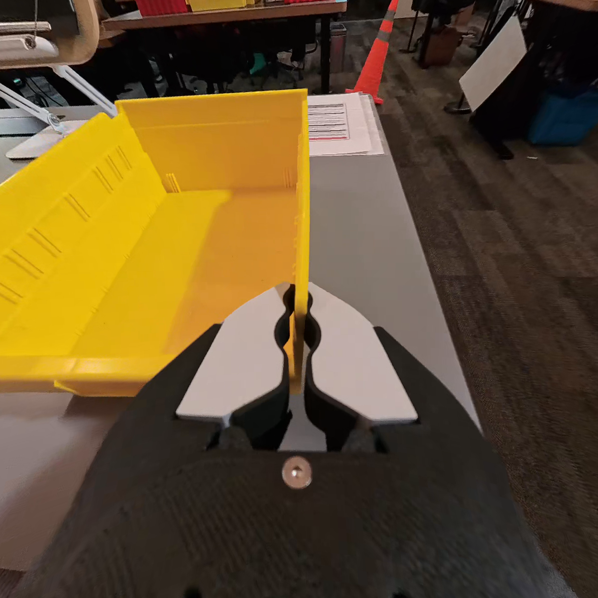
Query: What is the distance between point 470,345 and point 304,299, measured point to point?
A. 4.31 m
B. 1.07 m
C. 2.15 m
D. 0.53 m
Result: B
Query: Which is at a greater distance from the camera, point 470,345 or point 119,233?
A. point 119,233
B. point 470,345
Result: B
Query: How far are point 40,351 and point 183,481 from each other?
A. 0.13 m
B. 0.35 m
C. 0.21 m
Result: C
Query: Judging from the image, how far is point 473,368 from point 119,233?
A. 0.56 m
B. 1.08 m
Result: B
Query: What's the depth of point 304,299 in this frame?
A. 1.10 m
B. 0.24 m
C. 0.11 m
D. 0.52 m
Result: C
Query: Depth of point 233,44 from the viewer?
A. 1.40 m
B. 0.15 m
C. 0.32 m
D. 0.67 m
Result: A
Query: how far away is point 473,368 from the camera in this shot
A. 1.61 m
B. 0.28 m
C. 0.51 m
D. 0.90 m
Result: D
